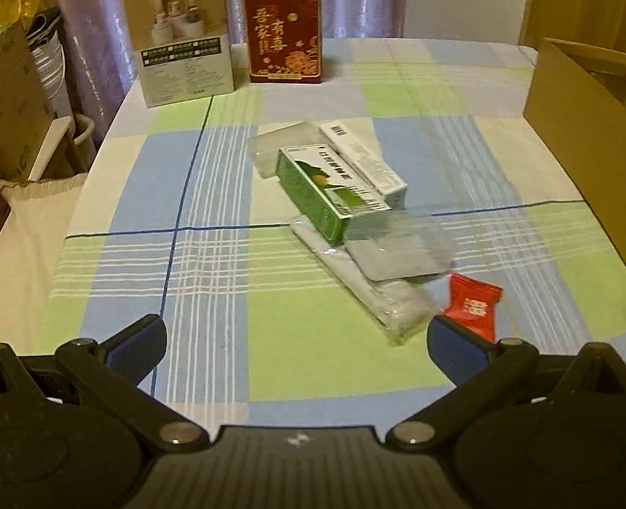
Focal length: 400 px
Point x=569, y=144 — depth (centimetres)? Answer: 40.3 cm
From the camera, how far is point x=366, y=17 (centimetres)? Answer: 137.7 cm
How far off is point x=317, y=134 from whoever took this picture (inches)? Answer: 16.0 in
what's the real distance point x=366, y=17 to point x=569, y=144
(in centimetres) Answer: 126.7 cm
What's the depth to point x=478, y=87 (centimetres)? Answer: 55.0 cm
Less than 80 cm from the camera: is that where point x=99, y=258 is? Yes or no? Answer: yes
